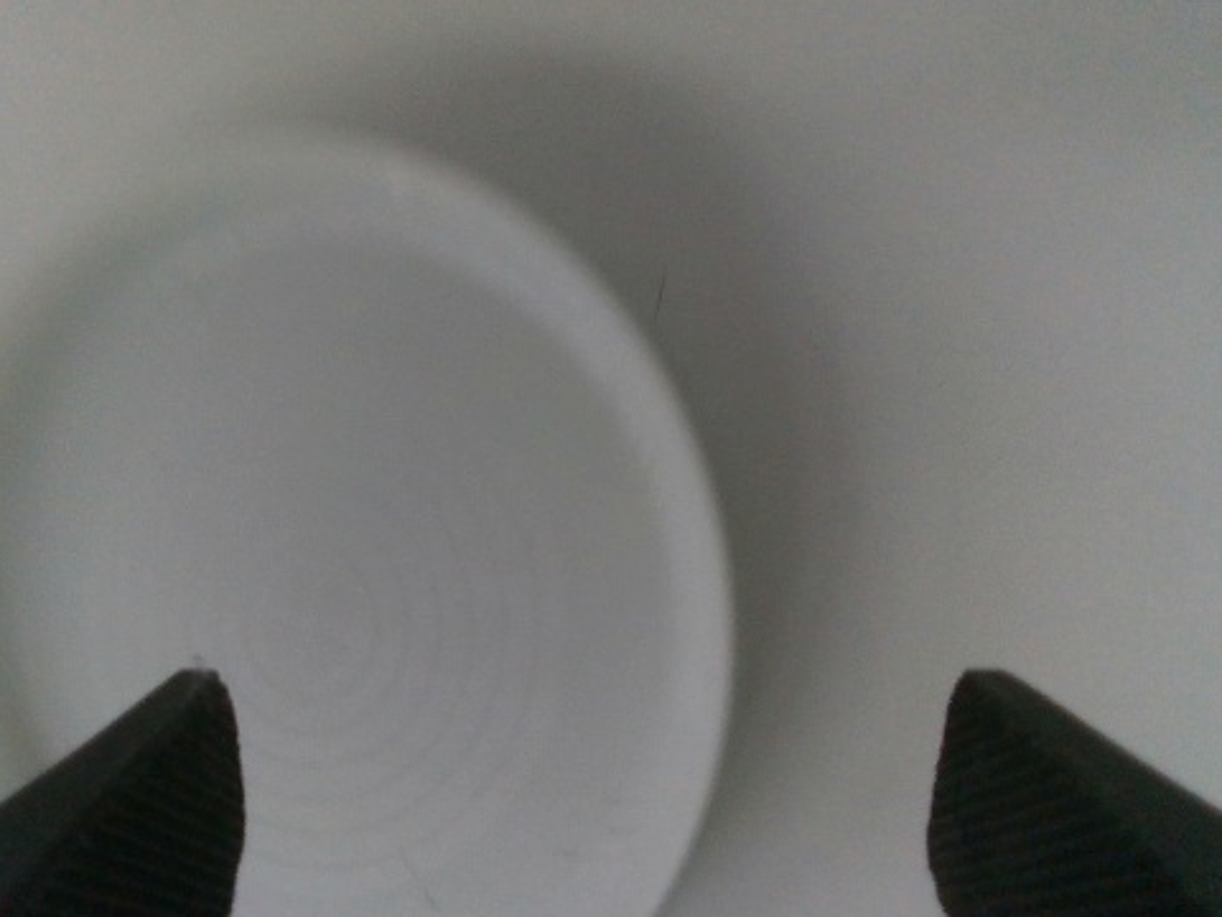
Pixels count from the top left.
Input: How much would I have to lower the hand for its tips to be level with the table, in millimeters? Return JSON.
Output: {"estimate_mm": 123}
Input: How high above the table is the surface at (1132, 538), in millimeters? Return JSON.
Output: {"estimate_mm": 0}
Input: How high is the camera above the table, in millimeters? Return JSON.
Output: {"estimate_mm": 240}
